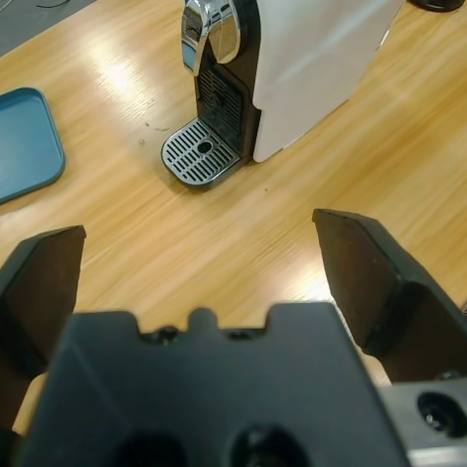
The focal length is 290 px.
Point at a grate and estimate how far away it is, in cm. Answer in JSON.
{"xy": [197, 156], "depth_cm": 36.2}
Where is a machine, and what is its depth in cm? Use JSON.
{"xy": [274, 59], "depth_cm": 23.4}
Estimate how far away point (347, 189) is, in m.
0.364
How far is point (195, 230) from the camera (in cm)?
35.8
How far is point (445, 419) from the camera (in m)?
0.049
